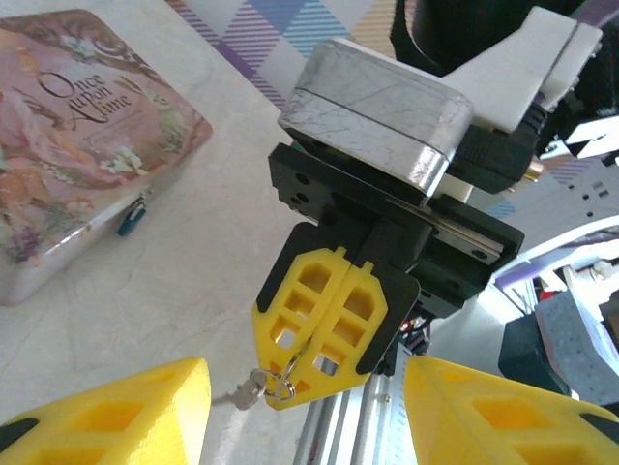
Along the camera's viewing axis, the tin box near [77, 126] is 311 millimetres out.
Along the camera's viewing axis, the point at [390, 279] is 134 millimetres out.
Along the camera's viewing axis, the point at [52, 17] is 349 millimetres out.
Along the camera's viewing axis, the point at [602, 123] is 181 millimetres out.
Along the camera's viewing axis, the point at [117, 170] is 312 millimetres out.
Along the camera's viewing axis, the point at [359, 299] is 140 millimetres out.
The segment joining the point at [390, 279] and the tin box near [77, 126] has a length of 299 millimetres.
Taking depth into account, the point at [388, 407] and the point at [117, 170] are 420 millimetres apart.
